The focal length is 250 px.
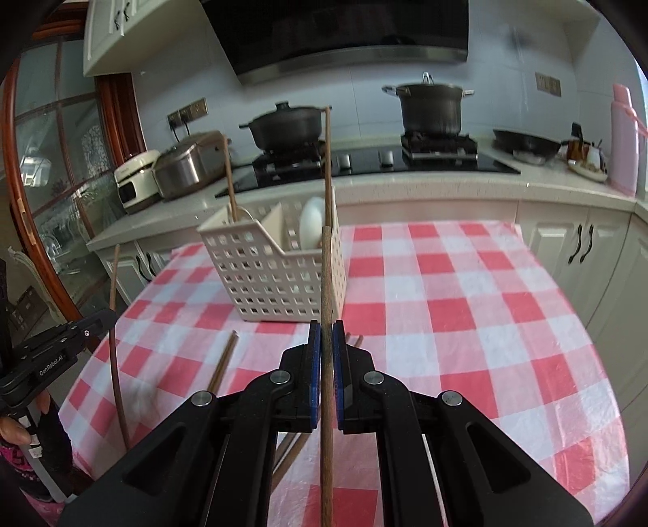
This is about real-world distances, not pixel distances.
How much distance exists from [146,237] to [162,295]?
0.365m

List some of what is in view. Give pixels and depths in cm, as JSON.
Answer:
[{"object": "white spoon", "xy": [312, 223], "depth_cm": 28.4}]

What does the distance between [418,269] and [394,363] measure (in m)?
0.174

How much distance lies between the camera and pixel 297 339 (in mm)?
296

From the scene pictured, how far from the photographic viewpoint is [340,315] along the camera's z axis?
1.024ft

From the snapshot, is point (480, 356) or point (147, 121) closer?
point (480, 356)

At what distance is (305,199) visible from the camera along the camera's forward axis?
0.983 feet

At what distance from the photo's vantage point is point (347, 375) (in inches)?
3.20

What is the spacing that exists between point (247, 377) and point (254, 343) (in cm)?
5.1

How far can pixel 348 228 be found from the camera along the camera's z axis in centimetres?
52.6

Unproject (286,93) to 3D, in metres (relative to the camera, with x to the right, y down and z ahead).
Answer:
(-0.162, -0.738, 0.859)

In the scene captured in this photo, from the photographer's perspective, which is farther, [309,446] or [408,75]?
[408,75]

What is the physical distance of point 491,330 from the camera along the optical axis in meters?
0.244

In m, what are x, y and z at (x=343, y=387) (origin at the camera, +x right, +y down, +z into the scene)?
(0.006, 0.039, 0.076)

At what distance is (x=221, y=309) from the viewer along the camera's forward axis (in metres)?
0.369

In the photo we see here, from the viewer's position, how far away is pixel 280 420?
65 mm

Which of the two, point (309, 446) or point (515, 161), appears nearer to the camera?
point (309, 446)

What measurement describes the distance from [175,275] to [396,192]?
0.511 metres
